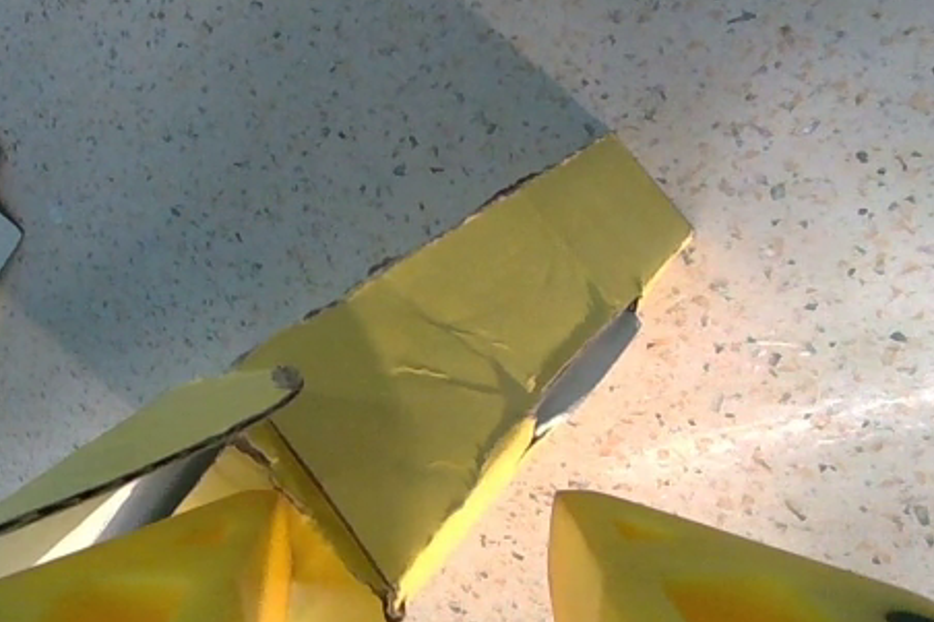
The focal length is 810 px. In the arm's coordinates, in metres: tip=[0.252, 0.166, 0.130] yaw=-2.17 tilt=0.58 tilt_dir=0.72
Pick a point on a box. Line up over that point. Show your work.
Box: at (468, 329)
Where the gripper would land: (420, 534)
Offset right in the image ≈ -0.010 m, after correcting for the viewing angle (in raw pixels, the point is right of the landing spot)
Offset up in the image ≈ 0.011 m
Image right, in the arm's axes = (cos(yaw), sin(yaw)) = (cos(-2.17), sin(-2.17)) = (-0.564, -0.826)
Image up, in the arm's axes = (-sin(yaw), cos(yaw)) = (0.826, -0.564)
Move = offset right × image right + offset up × image up = -0.010 × (-0.564, -0.826) + 0.011 × (0.826, -0.564) = (0.015, 0.002) m
New position = tip + move = (0.252, 0.166) + (0.015, 0.002) = (0.267, 0.168) m
Length of the move = √(0.015² + 0.002²) = 0.015 m
Lined up to begin with (within 0.02 m)? 0.015 < 0.02, so yes
